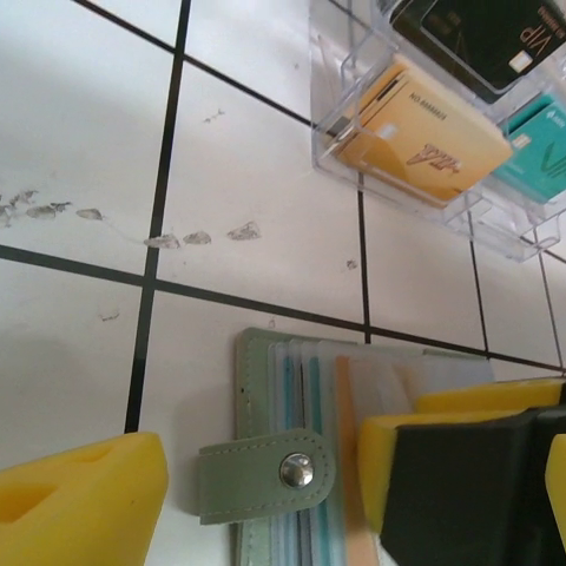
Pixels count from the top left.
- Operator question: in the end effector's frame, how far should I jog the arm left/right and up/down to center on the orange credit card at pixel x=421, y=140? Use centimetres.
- 3.3 centimeters right, then 3.4 centimeters up
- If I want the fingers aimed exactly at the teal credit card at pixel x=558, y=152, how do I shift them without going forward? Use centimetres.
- 12.8 centimeters right, then 1.8 centimeters up
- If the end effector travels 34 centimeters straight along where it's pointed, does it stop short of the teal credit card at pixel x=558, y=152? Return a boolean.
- false
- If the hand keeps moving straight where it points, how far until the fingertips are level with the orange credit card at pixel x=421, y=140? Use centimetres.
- approximately 17.1 centimeters
